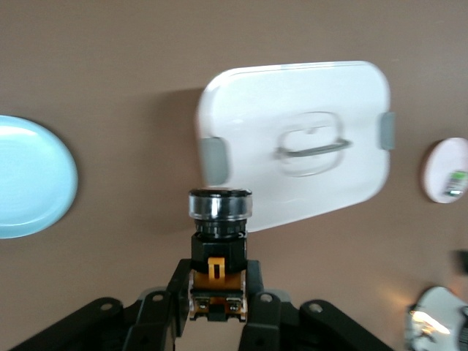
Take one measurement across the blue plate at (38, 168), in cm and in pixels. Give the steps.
Real size ~ 16.6 cm
Edge pixels: (38, 125), (38, 231)
Apparent size = 231 - 125 = 106 px
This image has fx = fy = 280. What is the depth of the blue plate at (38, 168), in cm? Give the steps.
Distance from the camera = focal length * real size / apparent size = 280 * 16.6 / 106 = 43.8 cm
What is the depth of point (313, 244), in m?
0.67
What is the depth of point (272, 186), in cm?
42.6
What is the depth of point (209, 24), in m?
0.50
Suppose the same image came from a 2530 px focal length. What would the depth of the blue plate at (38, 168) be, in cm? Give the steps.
Distance from the camera = focal length * real size / apparent size = 2530 * 16.6 / 106 = 396.2 cm
